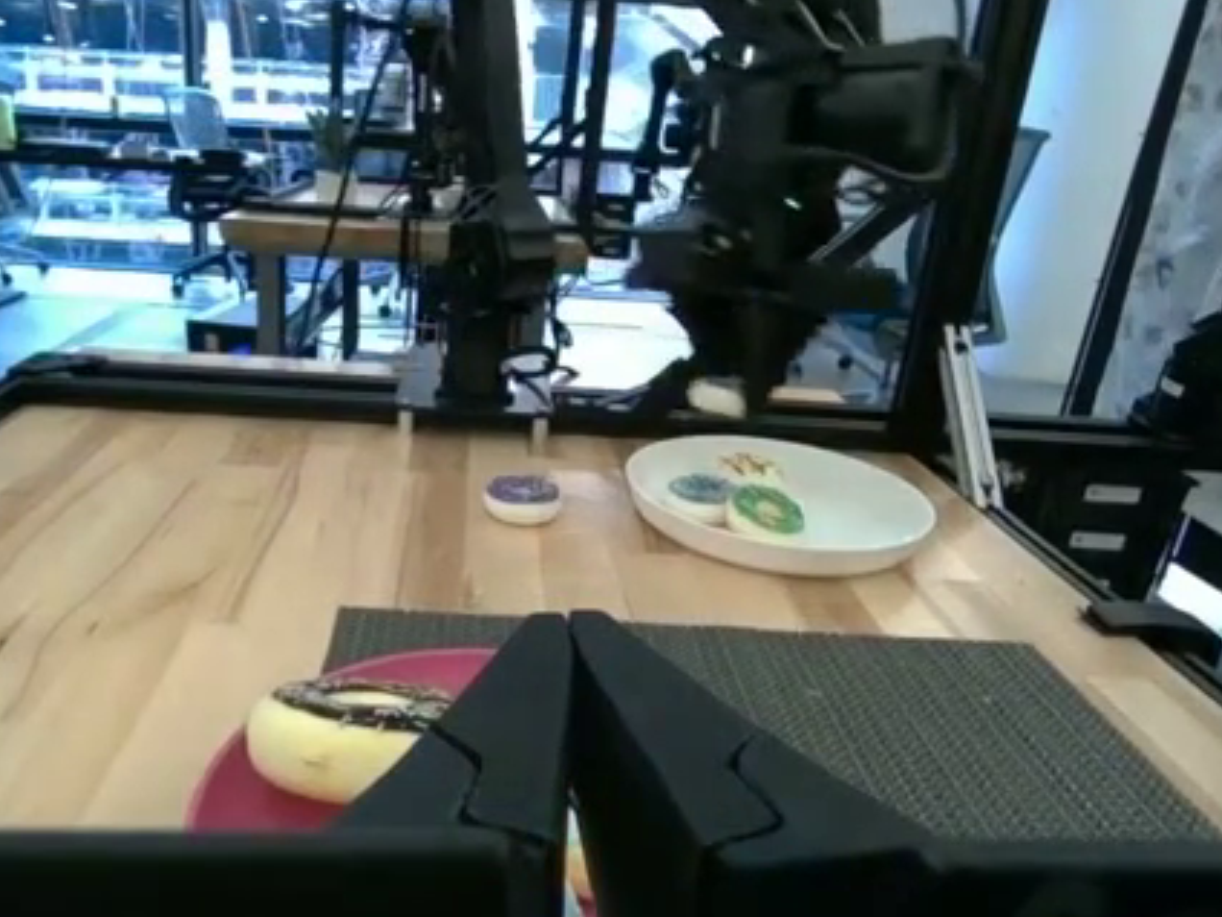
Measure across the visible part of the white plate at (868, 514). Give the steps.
Real size: about 18.6 cm
Opposite edges: (629, 482), (928, 532)
Size in pixels = sqrt((928 - 629)^2 + (532 - 482)^2) = 303 px
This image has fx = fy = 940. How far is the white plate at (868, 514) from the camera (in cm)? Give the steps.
Distance from the camera = focal length * real size / size in pixels = 940 * 18.6 / 303 = 57.7 cm
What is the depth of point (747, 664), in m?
0.450
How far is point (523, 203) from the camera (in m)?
0.702
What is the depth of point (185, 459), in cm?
65.9
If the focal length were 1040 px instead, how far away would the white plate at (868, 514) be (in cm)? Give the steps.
Distance from the camera = focal length * real size / size in pixels = 1040 * 18.6 / 303 = 63.8 cm
